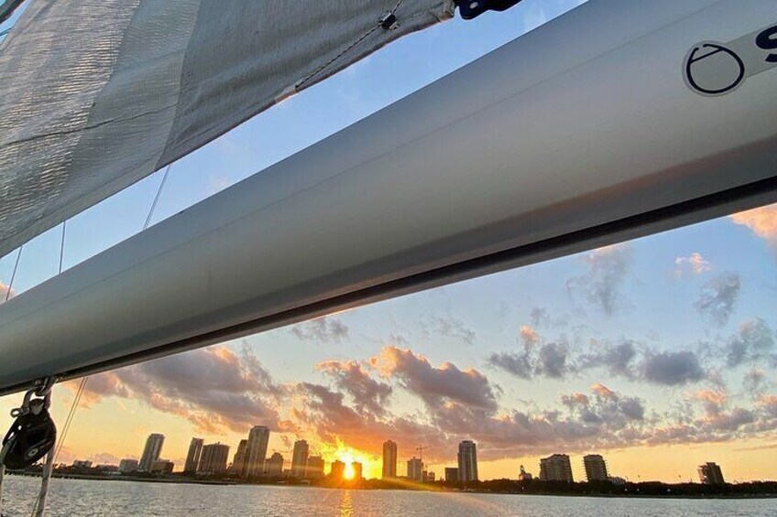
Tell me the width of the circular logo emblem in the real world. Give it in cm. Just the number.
5.2
